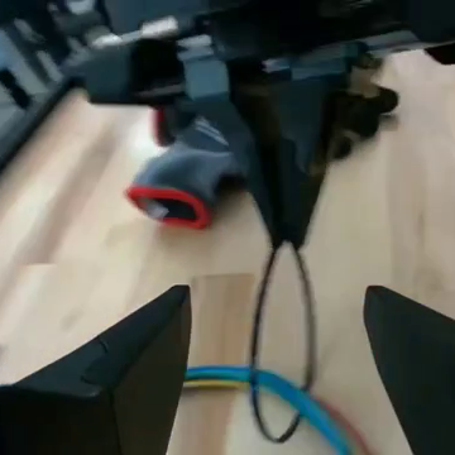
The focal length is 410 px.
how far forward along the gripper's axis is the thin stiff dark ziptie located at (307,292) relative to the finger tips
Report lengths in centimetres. 13.7
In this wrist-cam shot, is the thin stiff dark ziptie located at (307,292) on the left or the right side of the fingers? right
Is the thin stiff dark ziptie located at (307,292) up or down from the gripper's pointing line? down
